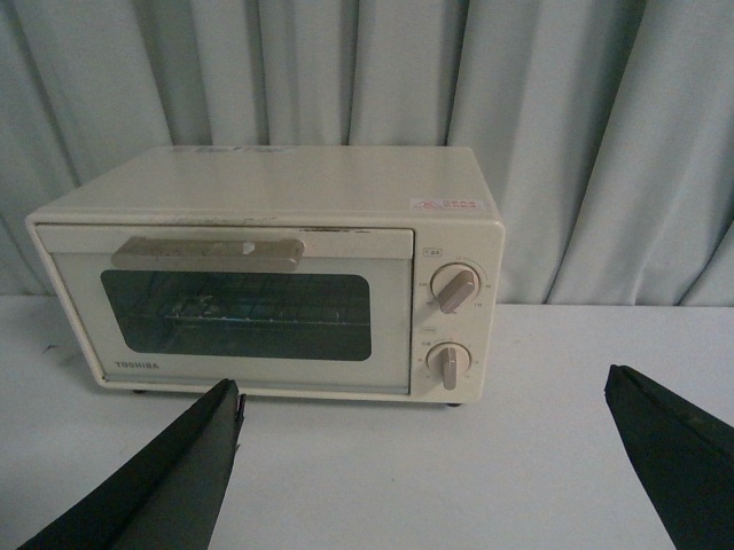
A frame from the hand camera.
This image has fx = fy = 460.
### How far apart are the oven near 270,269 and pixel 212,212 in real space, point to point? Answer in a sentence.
The segment joining the oven near 270,269 and pixel 212,212 has a length of 2.6 in.

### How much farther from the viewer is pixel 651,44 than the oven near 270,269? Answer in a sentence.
Behind the oven near 270,269, at a greater camera distance, sits pixel 651,44, by 3.8 in.

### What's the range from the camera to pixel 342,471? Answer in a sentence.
From where the picture was taken, pixel 342,471 is about 15.1 in away.

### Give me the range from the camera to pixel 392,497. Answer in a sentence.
Relative to the camera, pixel 392,497 sits at a depth of 14.3 in.

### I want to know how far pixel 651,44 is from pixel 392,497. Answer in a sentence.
The estimated distance from pixel 392,497 to pixel 651,44 is 18.0 in.

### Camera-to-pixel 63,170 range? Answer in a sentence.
Pixel 63,170 lies at roughly 20.5 in from the camera.

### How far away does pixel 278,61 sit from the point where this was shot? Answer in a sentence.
By my estimate, pixel 278,61 is 17.4 in from the camera.

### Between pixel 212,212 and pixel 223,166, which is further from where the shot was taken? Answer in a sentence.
Measured from the camera, the farther of pixel 223,166 and pixel 212,212 is pixel 223,166.

